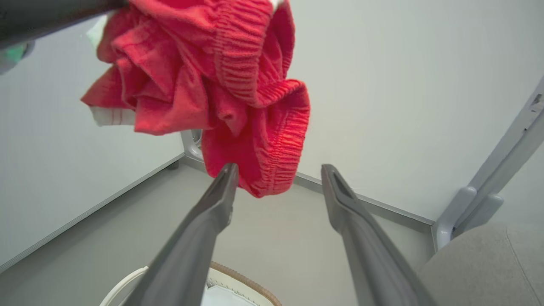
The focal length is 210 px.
(1) Range to the basket at pixel <238, 278>, in cm?
Solution: 39.2cm.
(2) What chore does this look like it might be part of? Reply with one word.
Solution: Laundry
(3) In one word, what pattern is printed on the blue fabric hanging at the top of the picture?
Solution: Red
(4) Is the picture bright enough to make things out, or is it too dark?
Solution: It is bright enough to make things out clearly.
(5) what depth is the spot at pixel <480, 263> at
[cm]
Solution: 30.9cm.
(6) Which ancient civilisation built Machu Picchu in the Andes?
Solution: Machu Picchu was built by the Inca in the 15th century.
(7) What's the depth to the point at <226, 238>, in cm?
Solution: 62.5cm.
